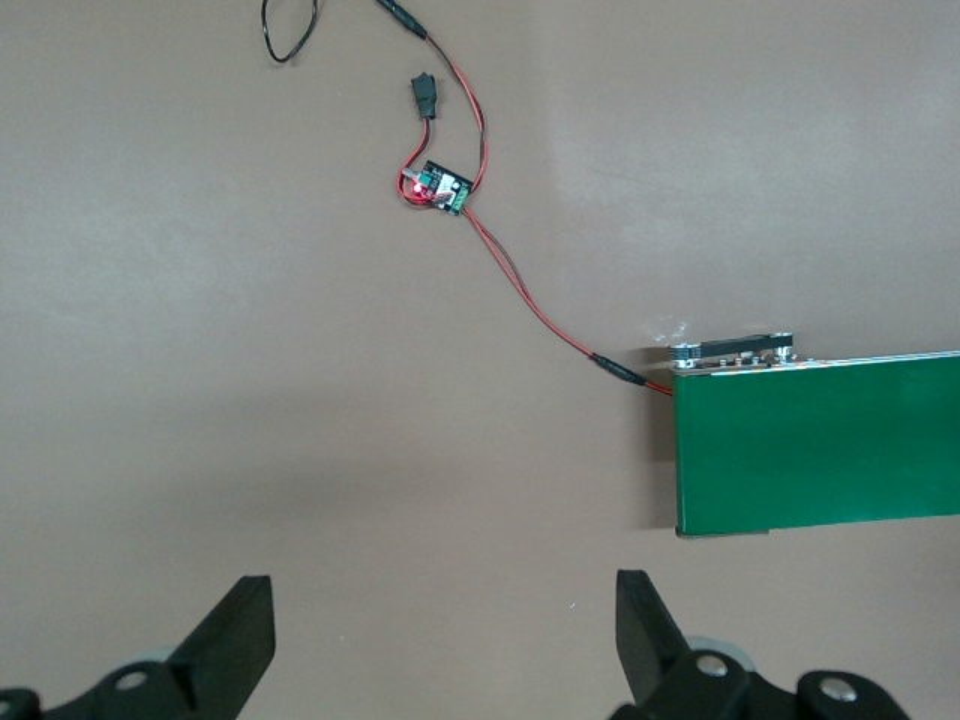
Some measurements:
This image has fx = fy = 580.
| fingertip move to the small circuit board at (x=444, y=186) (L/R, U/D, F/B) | 2.8 centimetres to the left, then 19.7 centimetres up, then 40.1 centimetres forward |
